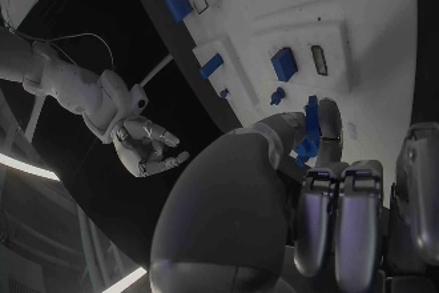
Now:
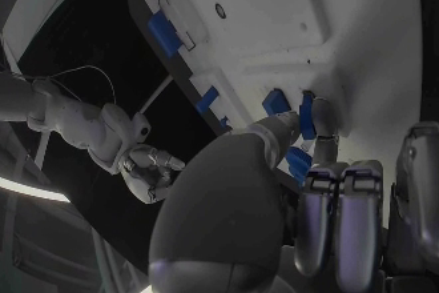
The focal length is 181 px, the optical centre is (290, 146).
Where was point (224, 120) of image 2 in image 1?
[224, 93]
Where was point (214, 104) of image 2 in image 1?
[216, 73]
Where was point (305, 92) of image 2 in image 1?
[313, 48]
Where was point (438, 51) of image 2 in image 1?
[431, 8]
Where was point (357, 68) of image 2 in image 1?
[362, 24]
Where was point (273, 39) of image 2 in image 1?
out of view
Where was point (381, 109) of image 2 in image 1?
[382, 64]
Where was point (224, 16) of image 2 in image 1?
out of view
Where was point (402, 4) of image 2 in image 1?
out of view
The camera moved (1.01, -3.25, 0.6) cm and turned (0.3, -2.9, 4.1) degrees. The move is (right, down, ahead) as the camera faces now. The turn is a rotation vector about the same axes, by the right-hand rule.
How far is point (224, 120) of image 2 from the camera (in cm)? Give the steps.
Match in image 1: (224, 93)
Lens distortion: too large to triangulate
Estimated depth: about 32.0 cm
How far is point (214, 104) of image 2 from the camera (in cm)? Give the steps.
Match in image 1: (216, 73)
Lens distortion: too large to triangulate
Estimated depth: about 31.8 cm
